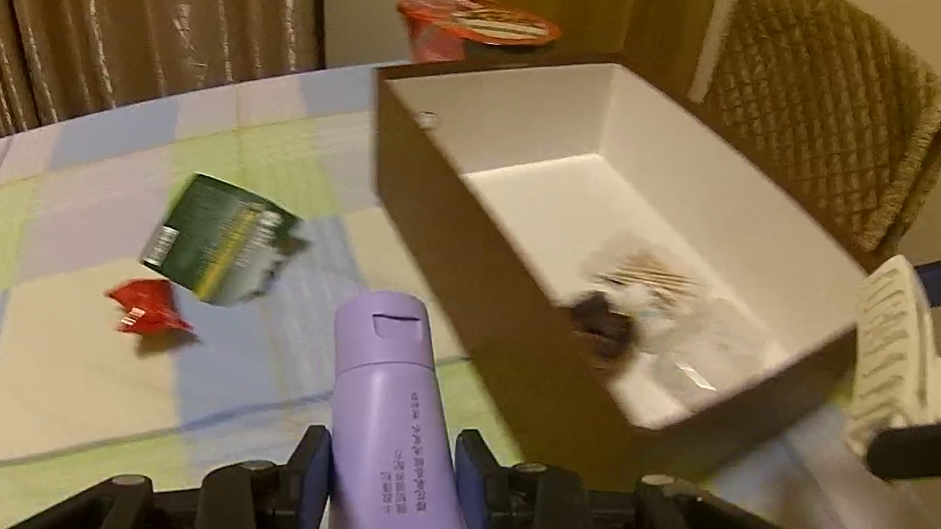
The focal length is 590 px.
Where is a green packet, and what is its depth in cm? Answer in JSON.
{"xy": [217, 244], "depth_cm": 43.8}
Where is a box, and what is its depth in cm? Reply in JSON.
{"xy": [527, 166], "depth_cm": 55.3}
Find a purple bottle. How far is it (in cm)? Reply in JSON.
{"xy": [396, 527], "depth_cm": 12.6}
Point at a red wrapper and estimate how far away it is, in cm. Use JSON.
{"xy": [147, 300], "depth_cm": 38.0}
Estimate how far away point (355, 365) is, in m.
0.158
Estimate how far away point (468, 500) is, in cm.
12.3
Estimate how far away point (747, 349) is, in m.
0.365
